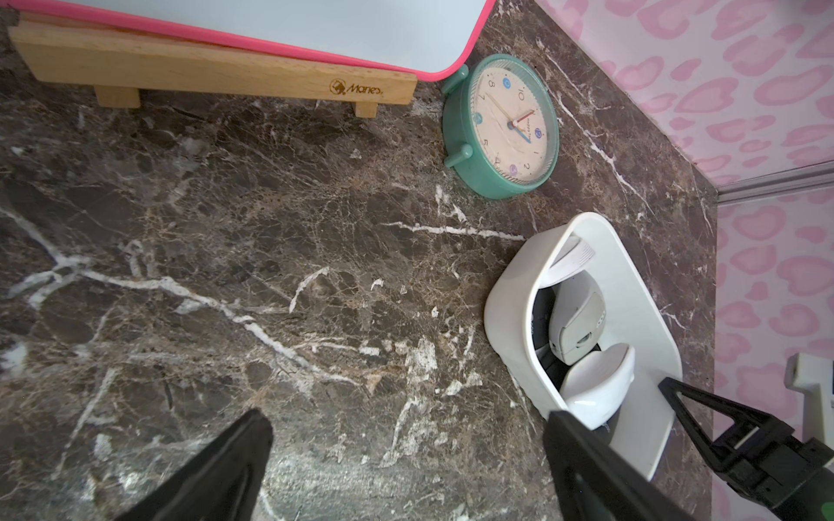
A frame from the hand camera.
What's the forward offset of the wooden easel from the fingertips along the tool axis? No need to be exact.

Approximately 9 cm

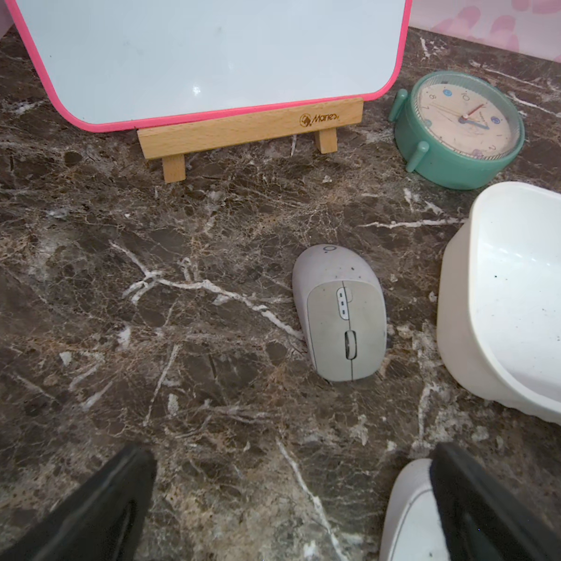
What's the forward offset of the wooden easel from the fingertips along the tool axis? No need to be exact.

Approximately 21 cm

